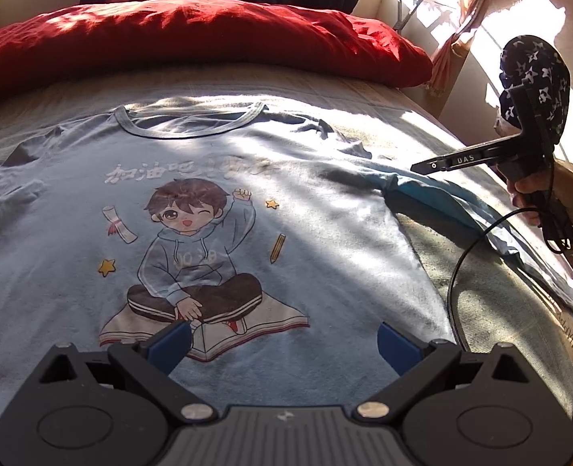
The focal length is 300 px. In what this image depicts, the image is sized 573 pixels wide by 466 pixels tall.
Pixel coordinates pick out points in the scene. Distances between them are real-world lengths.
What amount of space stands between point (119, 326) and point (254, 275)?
0.309 ft

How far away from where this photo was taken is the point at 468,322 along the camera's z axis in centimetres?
21.6

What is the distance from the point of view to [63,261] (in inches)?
6.64

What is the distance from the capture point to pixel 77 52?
0.398m

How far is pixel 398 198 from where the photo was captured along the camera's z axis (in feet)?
0.998

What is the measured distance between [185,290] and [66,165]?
20.7 cm

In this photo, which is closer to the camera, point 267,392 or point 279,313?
point 267,392

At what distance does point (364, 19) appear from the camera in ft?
2.547

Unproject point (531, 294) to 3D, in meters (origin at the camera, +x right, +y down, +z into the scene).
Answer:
(0.300, 0.069, 0.269)

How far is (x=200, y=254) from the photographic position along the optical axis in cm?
20.0

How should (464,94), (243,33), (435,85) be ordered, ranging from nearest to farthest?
(243,33) → (464,94) → (435,85)

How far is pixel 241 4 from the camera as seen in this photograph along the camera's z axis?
22.89 inches

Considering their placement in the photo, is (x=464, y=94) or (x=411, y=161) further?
(x=464, y=94)

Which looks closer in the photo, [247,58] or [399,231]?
[399,231]

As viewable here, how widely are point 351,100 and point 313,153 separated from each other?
0.311m

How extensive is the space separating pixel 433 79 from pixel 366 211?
1.934 meters

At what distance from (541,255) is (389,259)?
0.326m

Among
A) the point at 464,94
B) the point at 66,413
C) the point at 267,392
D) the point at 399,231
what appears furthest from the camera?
the point at 464,94

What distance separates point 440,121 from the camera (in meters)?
1.665

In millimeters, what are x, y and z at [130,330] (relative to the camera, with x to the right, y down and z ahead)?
(-91, 56, 152)

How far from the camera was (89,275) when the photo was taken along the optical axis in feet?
0.552

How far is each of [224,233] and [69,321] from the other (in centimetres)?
12.7

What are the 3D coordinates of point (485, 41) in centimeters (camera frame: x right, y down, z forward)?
(114.1, -113.7, 118.1)
